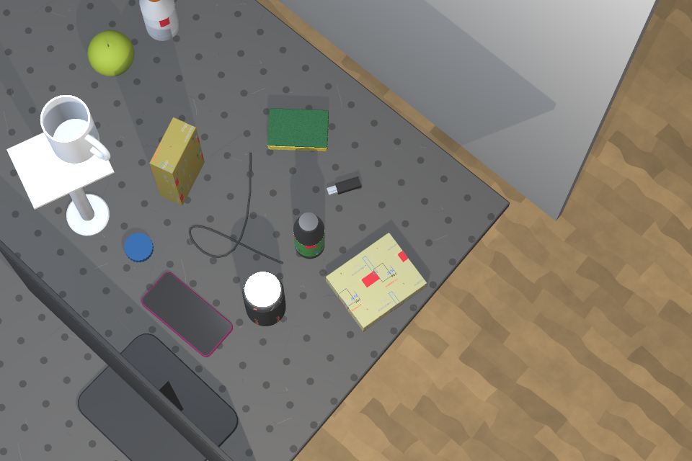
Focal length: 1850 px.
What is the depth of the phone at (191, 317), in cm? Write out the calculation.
Real size ≈ 14.5 cm
Edge pixels: (153, 286), (221, 343)
Size in pixels = √((221 − 153)² + (343 − 286)²) = 89 px
Depth = focal length × real size ÷ size in pixels = 1850 × 14.5 ÷ 89 = 301.4 cm
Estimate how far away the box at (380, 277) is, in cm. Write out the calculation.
Real size ≈ 12.8 cm
Edge pixels: (344, 304), (409, 258)
Size in pixels = √((409 − 344)² + (304 − 258)²) = 80 px
Depth = focal length × real size ÷ size in pixels = 1850 × 12.8 ÷ 80 = 296.0 cm
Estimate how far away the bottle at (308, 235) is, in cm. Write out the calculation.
Real size ≈ 4.6 cm
Edge pixels: (294, 235), (324, 235)
Size in pixels = 324 − 294 = 30 px
Depth = focal length × real size ÷ size in pixels = 1850 × 4.6 ÷ 30 = 283.7 cm
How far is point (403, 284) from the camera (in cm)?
296.9
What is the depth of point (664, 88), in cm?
402.9
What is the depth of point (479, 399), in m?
3.857
